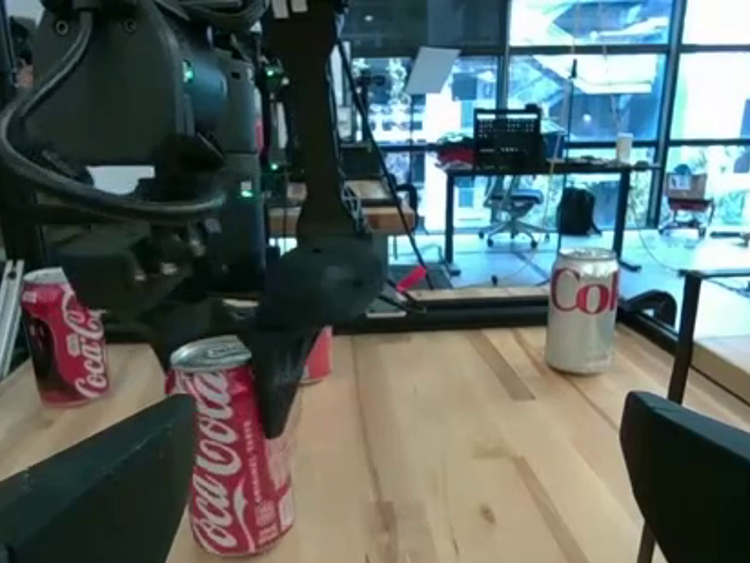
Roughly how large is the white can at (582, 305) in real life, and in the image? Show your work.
True span ≈ 12.9 cm
Endpoints: (578, 373), (587, 249)
Span in pixels = √((587 − 578)² + (373 − 249)²) = 124 px
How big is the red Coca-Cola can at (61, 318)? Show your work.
True span ≈ 13.9 cm
Endpoints: (52, 269), (79, 403)
Span in pixels = √((79 − 52)² + (403 − 269)²) = 137 px
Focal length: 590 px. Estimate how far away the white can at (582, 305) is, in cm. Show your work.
Distance = focal length × true span ÷ span in pixels = 590 × 12.9 ÷ 124 = 61.4 cm
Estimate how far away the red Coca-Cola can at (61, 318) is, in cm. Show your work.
Distance = focal length × true span ÷ span in pixels = 590 × 13.9 ÷ 137 = 59.9 cm
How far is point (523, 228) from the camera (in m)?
4.326
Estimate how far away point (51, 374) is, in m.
0.594
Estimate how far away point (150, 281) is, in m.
0.271
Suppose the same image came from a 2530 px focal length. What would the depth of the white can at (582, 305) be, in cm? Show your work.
Distance = focal length × true span ÷ span in pixels = 2530 × 12.9 ÷ 124 = 263.2 cm
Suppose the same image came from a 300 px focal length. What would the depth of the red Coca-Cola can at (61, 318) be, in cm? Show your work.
Distance = focal length × true span ÷ span in pixels = 300 × 13.9 ÷ 137 = 30.4 cm
